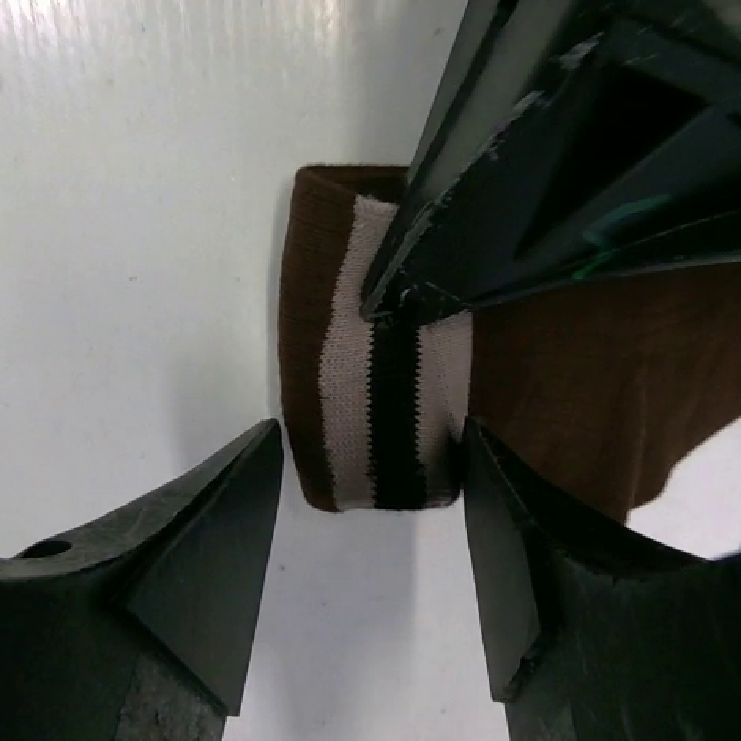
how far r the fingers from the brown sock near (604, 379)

0.071 m

